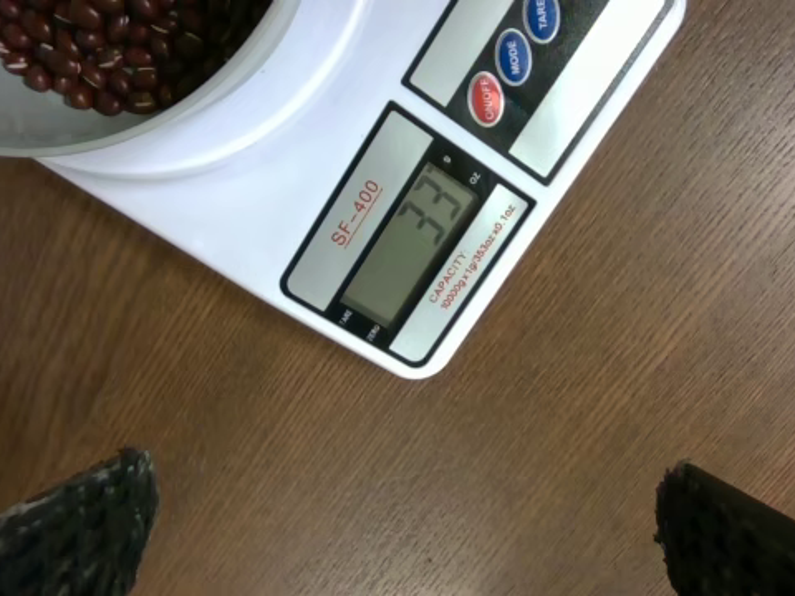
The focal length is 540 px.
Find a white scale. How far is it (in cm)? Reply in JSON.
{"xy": [358, 184], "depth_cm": 16.6}
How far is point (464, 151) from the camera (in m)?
0.166
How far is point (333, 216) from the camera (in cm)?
16.7
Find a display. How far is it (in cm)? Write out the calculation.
Location: (421, 229)
Opposite edges: (365, 316), (453, 179)
Apparent size = √((453 - 365)² + (316 - 179)²) = 163 px
Real size ≈ 5.2 cm
Distance from the camera = focal length · real size / apparent size = 540 · 5.2 / 163 = 17.2 cm
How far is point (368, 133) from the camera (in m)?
0.162
